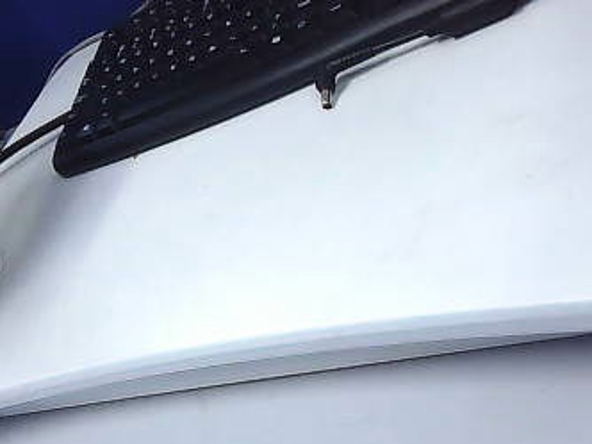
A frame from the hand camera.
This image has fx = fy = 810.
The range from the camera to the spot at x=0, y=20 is 34.2 inches.
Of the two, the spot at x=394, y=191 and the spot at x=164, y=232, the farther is the spot at x=164, y=232.
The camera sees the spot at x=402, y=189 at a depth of 14.3 inches.
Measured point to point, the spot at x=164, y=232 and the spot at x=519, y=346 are 8.7 inches apart.
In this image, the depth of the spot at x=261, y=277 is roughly 15.2 inches.
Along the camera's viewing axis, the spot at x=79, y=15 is 32.8 inches out.
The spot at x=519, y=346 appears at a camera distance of 13.2 inches.
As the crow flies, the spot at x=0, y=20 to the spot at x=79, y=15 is 4.0 inches.
